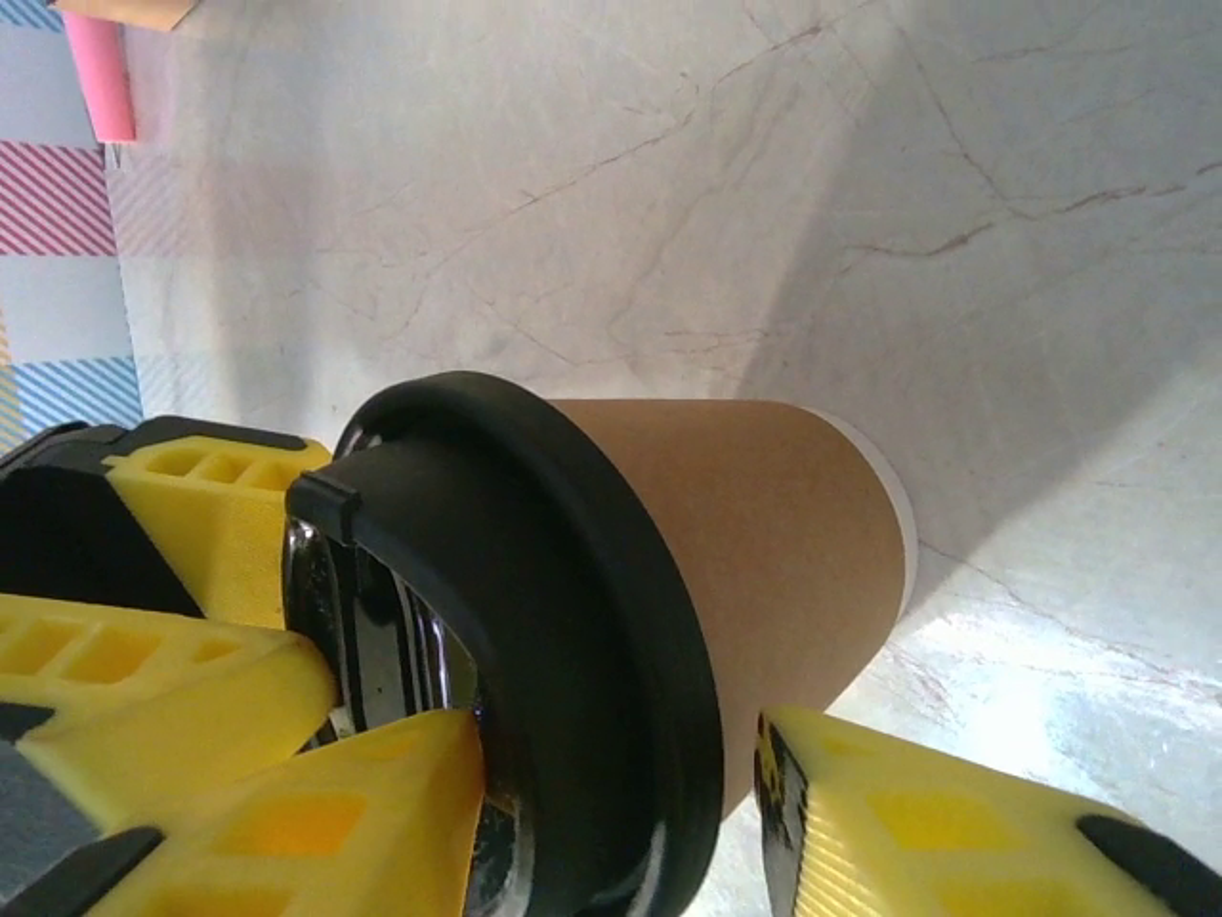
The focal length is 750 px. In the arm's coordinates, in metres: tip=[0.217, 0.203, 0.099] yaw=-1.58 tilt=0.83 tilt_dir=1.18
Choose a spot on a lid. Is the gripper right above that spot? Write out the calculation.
Lid: pixel (573, 633)
Going straight down, the gripper lands at: (614, 744)
Gap right in the picture: about 0.000 m
Gap up in the picture: about 0.017 m
Picture right, in the arm's axes = (cos(yaw), sin(yaw)) = (cos(-1.58), sin(-1.58)) = (-0.009, -1.000)
Picture up, in the arm's axes = (-sin(yaw), cos(yaw)) = (1.000, -0.009)
Move = gap right * picture right + gap up * picture up = 0.000 * (-0.009, -1.000) + 0.017 * (1.000, -0.009) = (0.017, 0.000) m
Target = tip + move = (0.217, 0.203) + (0.017, 0.000) = (0.234, 0.203) m
Distance to move = sqrt(0.017^2 + 0.000^2) = 0.017 m
Lined up (within 0.02 m)? 0.017 < 0.02, so yes
